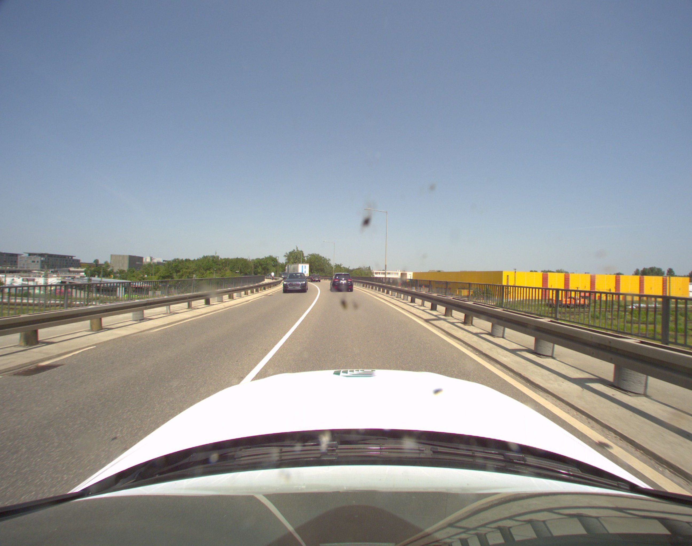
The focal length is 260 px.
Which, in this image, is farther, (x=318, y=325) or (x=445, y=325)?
(x=318, y=325)

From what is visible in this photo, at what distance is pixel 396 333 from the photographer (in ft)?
21.6

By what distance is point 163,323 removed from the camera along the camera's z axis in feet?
26.0

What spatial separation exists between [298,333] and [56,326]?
4.99m

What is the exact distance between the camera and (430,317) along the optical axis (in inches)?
331

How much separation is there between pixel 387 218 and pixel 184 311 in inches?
929

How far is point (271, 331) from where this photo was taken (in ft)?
22.8

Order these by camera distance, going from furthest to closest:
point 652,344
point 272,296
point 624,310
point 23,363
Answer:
point 652,344, point 272,296, point 624,310, point 23,363

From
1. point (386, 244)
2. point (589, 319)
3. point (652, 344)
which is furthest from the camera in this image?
point (652, 344)

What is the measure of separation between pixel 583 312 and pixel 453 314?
3.30 metres

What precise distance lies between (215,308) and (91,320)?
523 centimetres

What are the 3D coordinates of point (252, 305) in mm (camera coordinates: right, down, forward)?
(-4837, 1682, 12787)

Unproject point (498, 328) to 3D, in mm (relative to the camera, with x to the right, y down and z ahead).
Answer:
(3236, 1235, 5690)

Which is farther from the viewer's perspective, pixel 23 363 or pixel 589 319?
pixel 589 319

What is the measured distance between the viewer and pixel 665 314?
4.97m

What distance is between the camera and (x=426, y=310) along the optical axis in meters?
9.90

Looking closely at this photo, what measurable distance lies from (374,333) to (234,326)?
420 centimetres

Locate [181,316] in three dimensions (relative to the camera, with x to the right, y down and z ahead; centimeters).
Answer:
(-599, 157, 919)

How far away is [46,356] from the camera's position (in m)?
4.87

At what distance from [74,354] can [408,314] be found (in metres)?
8.71

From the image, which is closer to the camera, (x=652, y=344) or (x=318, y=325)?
(x=318, y=325)

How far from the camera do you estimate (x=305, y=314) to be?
9854 mm

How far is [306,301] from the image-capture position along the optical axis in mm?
14584
